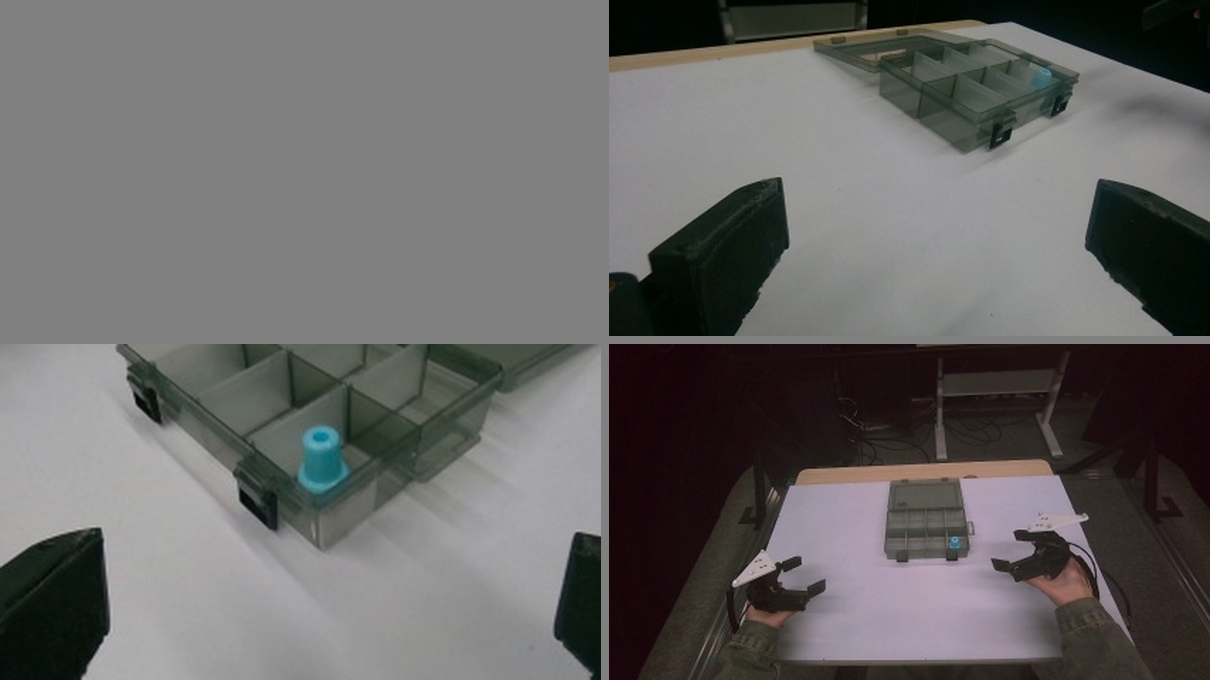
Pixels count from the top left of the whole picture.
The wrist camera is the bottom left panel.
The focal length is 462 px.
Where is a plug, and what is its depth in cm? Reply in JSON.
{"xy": [322, 459], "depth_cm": 21.5}
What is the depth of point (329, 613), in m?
0.198
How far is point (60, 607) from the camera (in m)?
0.072
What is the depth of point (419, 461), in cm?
20.7
